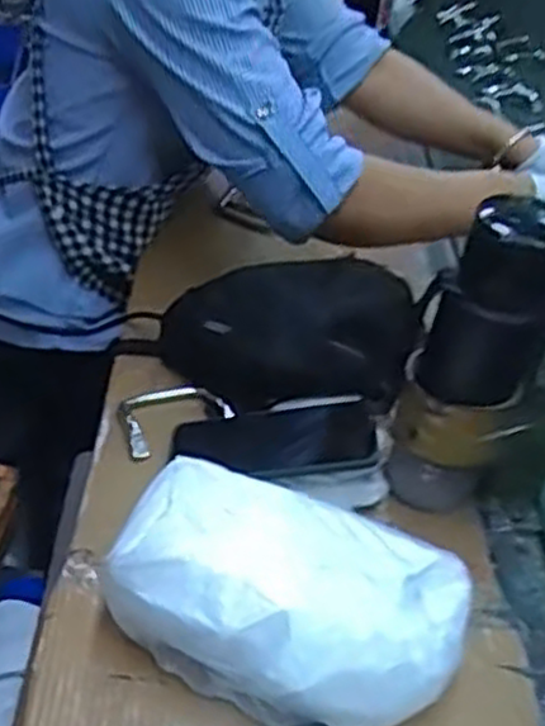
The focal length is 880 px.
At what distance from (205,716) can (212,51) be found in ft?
1.91

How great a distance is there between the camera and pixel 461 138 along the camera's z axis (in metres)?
1.21

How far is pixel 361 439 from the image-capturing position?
695 millimetres

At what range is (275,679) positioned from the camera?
19.80 inches

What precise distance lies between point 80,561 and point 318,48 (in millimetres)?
755

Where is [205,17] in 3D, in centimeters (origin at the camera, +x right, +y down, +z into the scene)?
(-6.3, -30.5, 82.9)

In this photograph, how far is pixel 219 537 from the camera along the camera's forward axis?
1.745 ft

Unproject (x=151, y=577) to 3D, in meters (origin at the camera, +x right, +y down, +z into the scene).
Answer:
(-0.073, 0.129, 0.518)

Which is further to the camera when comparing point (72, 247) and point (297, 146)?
point (72, 247)

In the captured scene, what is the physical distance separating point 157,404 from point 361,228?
0.27 m

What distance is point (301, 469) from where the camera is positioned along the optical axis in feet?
2.27

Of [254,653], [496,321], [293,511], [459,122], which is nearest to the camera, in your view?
[254,653]

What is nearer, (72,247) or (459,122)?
(72,247)

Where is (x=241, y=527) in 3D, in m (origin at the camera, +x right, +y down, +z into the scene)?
(-0.019, 0.102, 0.540)

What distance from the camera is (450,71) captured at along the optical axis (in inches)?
61.10

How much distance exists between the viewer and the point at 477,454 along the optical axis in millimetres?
664

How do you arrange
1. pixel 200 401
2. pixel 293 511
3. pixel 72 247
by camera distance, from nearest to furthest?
pixel 293 511 < pixel 200 401 < pixel 72 247

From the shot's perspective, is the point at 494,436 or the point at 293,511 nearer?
the point at 293,511

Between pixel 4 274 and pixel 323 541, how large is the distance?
1.961ft

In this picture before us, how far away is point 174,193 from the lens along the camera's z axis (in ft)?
3.24

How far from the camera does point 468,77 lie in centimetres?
152.4

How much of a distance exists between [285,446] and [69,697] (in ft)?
0.89

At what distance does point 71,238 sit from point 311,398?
361 mm
